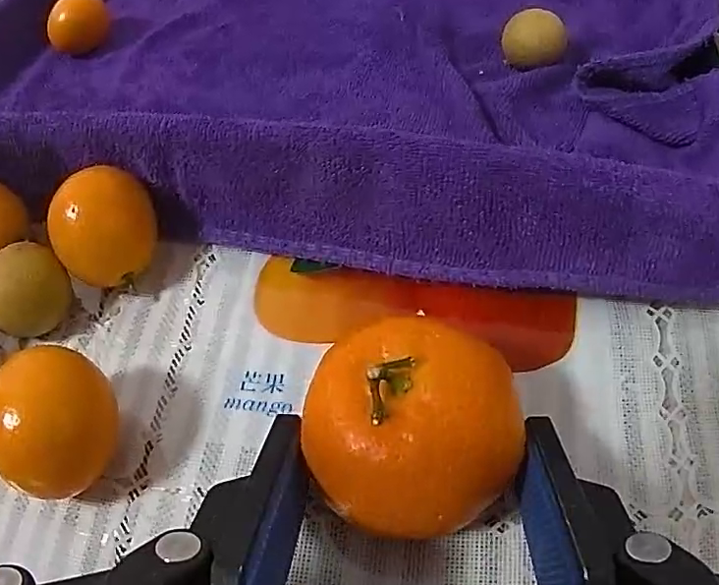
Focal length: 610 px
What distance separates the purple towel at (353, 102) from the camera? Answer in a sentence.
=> The depth is 20.3 cm.
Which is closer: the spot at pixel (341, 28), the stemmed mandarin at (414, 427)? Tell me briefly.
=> Going with the stemmed mandarin at (414, 427).
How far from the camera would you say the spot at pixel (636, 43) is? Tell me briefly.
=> 21.7 cm.
